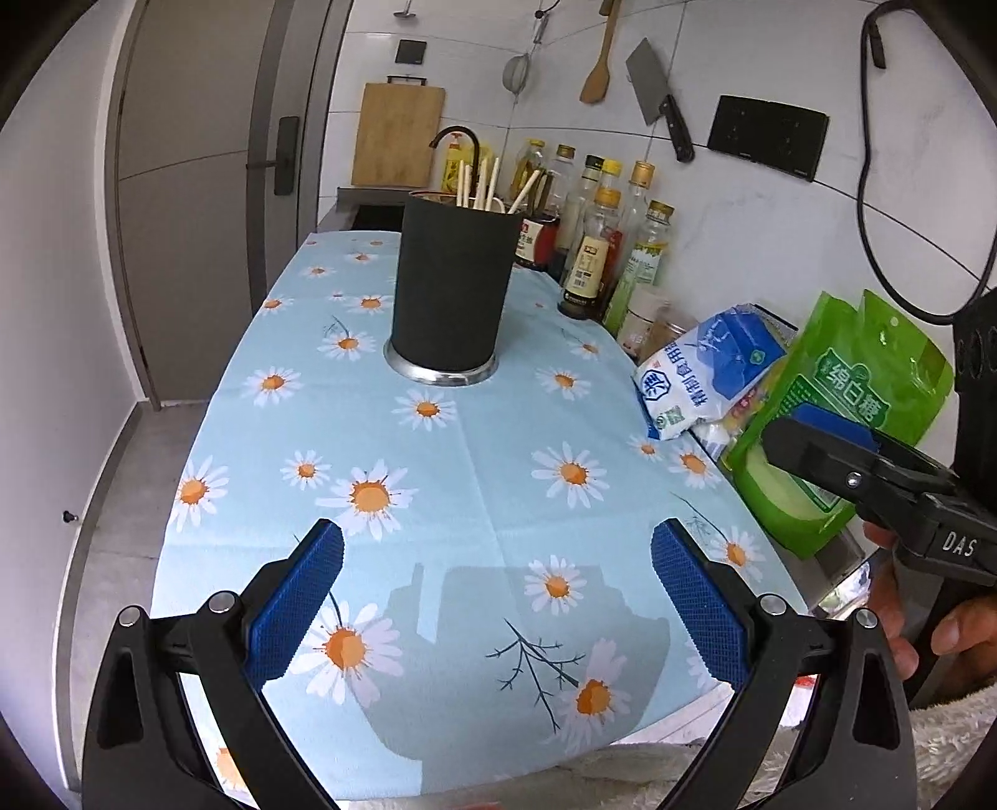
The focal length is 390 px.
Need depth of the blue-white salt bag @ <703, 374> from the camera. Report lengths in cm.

36.6 cm.

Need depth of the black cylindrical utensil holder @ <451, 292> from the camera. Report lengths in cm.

31.0 cm.

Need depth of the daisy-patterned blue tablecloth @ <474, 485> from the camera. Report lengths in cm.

27.2 cm.

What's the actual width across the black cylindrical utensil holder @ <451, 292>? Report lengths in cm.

9.9 cm.

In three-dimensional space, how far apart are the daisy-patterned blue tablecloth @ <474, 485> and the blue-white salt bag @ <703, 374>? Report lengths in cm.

26.8 cm.

